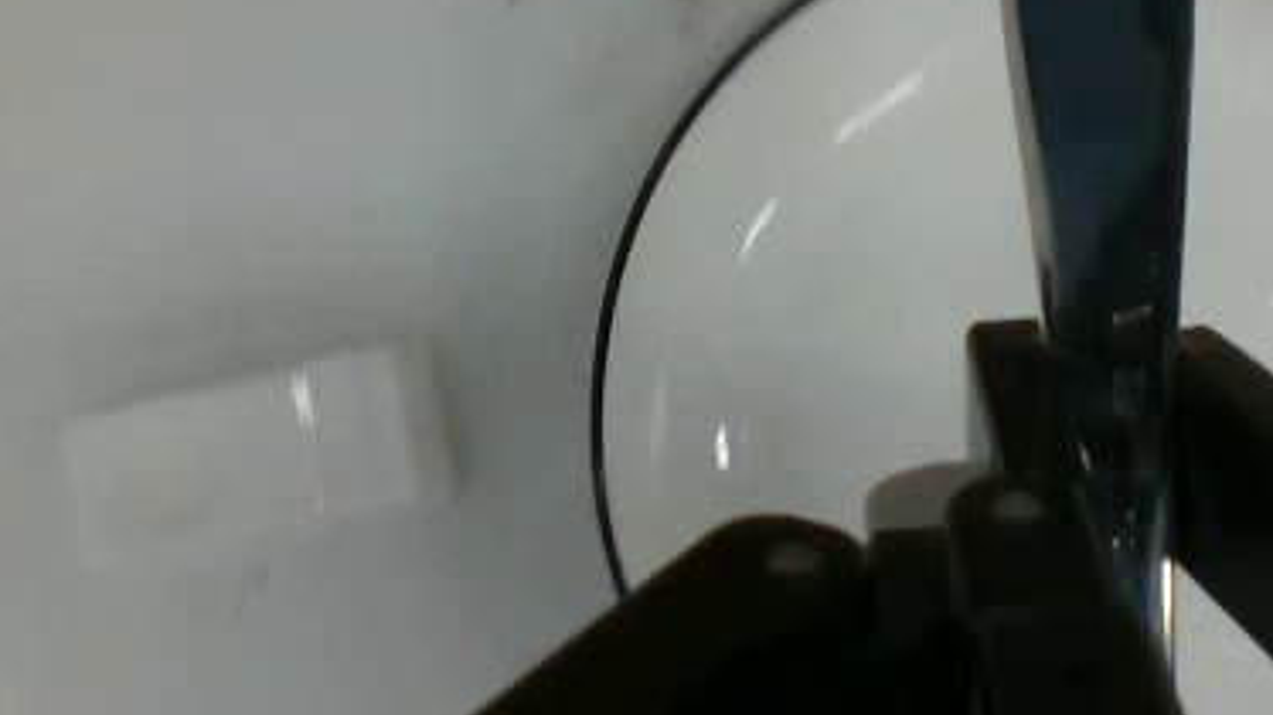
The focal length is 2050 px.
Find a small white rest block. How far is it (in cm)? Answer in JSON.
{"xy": [185, 478], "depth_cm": 40.2}
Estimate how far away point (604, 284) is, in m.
0.41
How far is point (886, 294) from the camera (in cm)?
39.1
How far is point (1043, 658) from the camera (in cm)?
11.9
